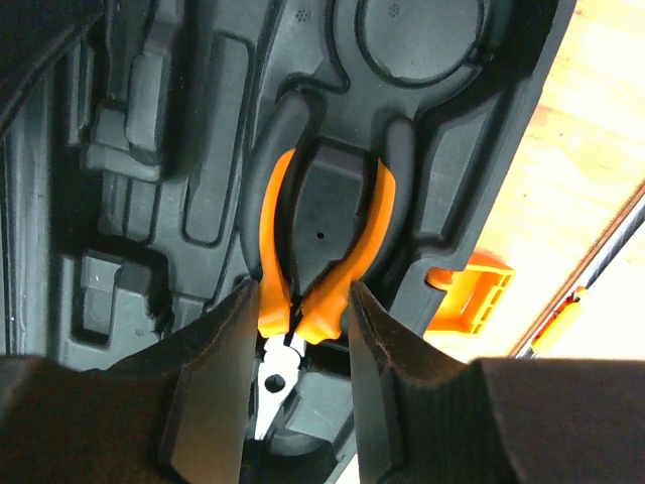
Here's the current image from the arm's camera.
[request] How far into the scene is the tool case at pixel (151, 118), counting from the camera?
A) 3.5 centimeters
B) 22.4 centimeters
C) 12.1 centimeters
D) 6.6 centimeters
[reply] C
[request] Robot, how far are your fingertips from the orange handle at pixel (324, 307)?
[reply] 1.0 centimeters
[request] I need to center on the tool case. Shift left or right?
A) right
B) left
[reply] B
